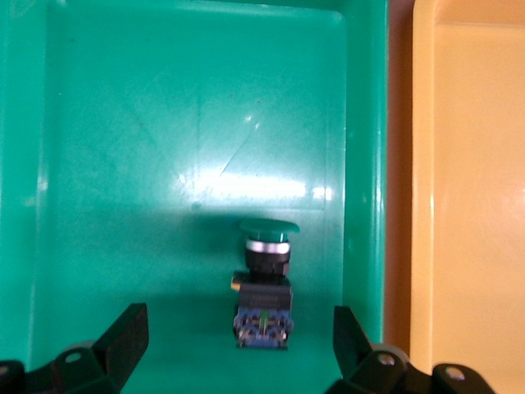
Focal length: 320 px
### Suppose another picture is butted against this photo's left edge. Is the yellow tray at [467, 318] nearer that shared border than the opposite edge?
no

### If this image were projected onto a see-through screen, is the green tray at [162, 122] on the right or left for viewers on the projector's side?
left

### Suppose a half-photo thumbnail must include the part of the green tray at [162, 122]. Which half, right or left, should it show?
left

